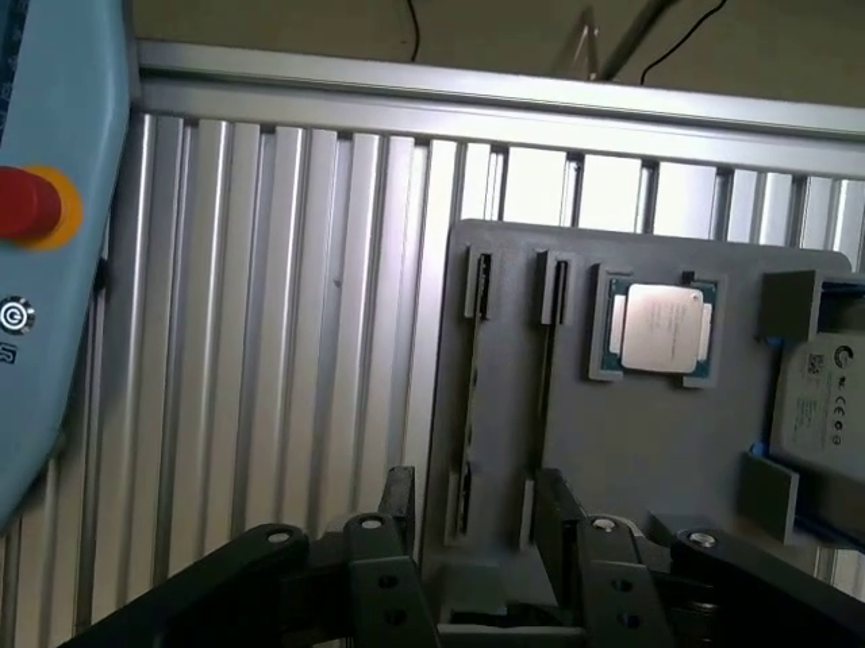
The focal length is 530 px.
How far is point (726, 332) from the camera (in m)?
0.271
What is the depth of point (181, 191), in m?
0.277
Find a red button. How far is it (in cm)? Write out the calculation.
Pixel: (29, 196)
Edges: (31, 173), (31, 238)
Size in the image = 238 - 173 = 65 px
True size ≈ 2.6 cm
Depth = focal length * true size / size in the image = 530 * 2.6 / 65 = 21.2 cm
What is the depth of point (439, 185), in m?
0.276
